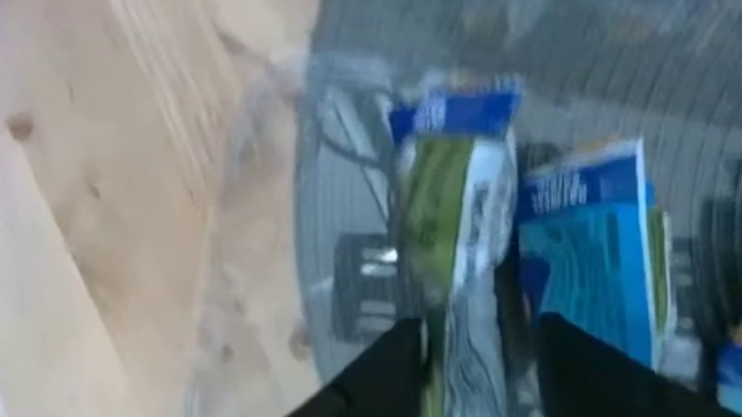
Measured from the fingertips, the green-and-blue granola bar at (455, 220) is 24 mm away.
